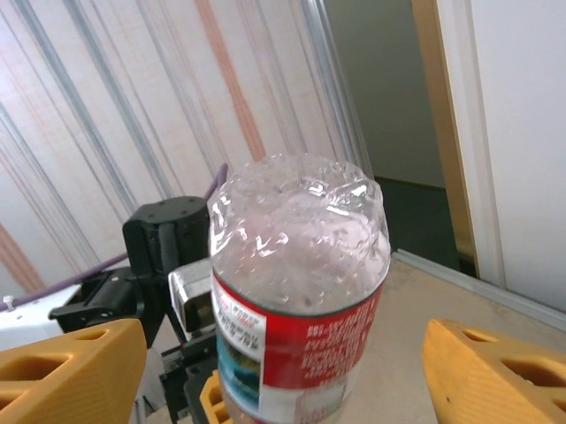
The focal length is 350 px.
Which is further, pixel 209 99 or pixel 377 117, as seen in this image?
pixel 377 117

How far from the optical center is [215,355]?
0.754ft

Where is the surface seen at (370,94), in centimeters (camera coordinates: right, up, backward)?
(76.0, 98.1, -296.4)

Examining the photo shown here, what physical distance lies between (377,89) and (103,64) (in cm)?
259.6

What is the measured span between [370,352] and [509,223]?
39.2 centimetres

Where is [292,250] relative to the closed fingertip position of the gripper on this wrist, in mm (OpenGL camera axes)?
(3, 22, -7)

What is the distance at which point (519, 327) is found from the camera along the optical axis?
0.627m

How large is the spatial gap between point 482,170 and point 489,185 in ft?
0.107

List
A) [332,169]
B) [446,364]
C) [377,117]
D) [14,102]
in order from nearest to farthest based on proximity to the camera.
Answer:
1. [446,364]
2. [332,169]
3. [14,102]
4. [377,117]

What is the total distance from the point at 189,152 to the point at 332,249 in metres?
0.686

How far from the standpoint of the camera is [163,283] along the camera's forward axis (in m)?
0.300

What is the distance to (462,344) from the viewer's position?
7.5 cm

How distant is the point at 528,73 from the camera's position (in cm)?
55.5

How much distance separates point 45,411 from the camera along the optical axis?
0.190 feet

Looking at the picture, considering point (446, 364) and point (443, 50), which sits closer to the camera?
point (446, 364)

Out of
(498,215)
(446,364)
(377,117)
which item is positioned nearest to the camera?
(446,364)

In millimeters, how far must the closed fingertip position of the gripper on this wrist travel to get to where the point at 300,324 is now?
8

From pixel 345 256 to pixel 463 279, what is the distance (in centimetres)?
79.9

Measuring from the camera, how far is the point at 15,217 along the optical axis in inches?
24.89

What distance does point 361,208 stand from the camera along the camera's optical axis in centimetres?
11.4

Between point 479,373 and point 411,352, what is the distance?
0.670 m

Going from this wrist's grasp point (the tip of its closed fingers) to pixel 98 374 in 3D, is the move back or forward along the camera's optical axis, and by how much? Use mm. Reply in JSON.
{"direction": "back", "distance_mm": 21}

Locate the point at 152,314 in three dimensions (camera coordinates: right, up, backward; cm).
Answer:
(-11.5, -9.3, -31.0)

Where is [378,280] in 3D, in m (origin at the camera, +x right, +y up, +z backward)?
(0.029, -0.021, -0.105)

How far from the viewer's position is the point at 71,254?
2.240 ft

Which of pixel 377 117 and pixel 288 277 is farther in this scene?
pixel 377 117

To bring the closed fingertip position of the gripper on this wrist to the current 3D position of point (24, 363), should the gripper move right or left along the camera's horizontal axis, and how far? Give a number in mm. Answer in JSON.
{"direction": "left", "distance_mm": 54}
